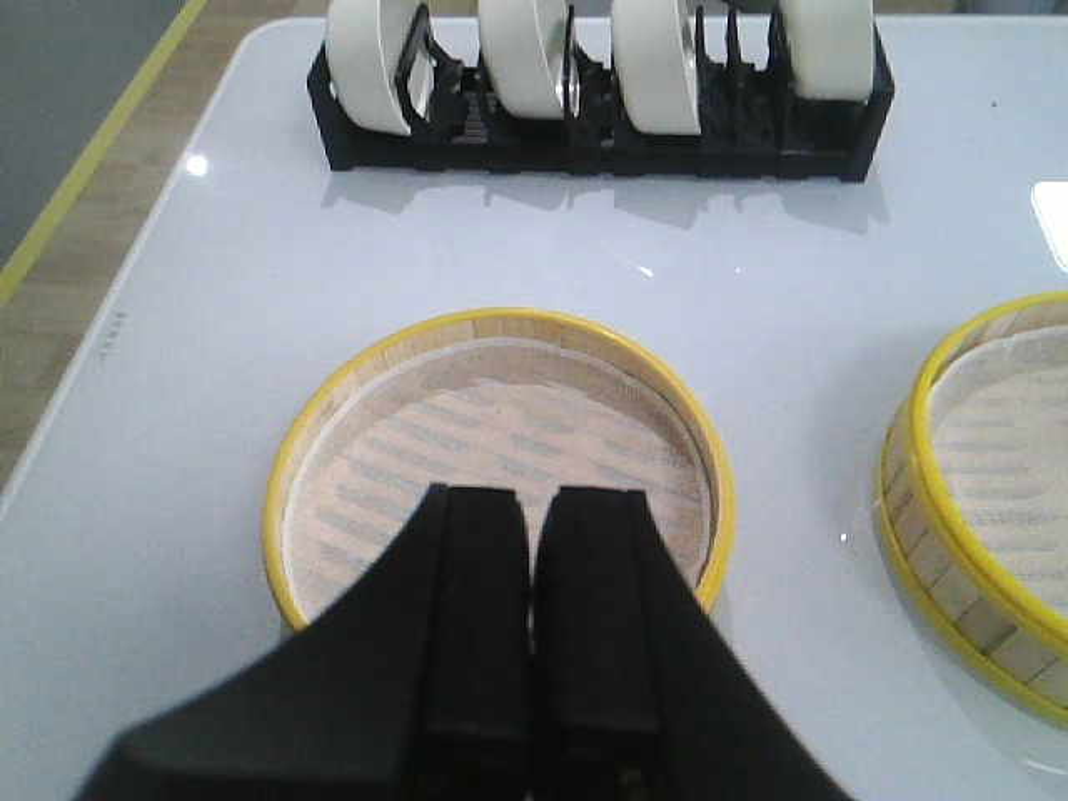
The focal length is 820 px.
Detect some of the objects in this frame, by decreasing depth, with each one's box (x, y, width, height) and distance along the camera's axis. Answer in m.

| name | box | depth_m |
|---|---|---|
| black plastic rack | [307, 5, 587, 177] | 0.613 |
| white cup | [325, 0, 109, 135] | 0.563 |
| white cup | [477, 0, 90, 118] | 0.560 |
| white cup | [611, 0, 90, 135] | 0.541 |
| round yellow-rimmed tray | [264, 309, 470, 320] | 0.463 |
| round yellow-rimmed tray | [878, 292, 190, 432] | 0.418 |

